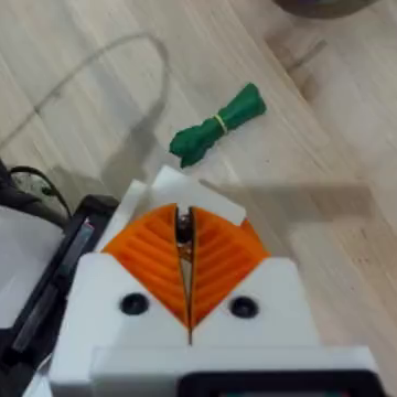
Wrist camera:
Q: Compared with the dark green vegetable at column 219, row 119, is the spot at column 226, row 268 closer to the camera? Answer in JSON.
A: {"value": true}
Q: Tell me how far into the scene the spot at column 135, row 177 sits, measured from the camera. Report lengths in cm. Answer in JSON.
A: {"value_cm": 40.1}
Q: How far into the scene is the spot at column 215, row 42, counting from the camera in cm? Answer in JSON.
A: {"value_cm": 39.1}
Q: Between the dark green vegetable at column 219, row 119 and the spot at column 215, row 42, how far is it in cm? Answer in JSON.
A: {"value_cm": 8.3}
